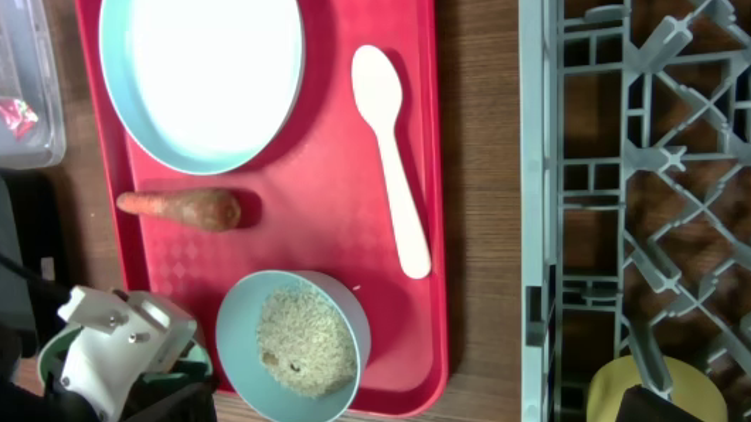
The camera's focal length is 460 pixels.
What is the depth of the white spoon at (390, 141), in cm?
30.9
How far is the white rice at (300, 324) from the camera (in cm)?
35.7
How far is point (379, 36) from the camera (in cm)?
31.0
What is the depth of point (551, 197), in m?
0.237
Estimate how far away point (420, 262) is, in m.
0.324
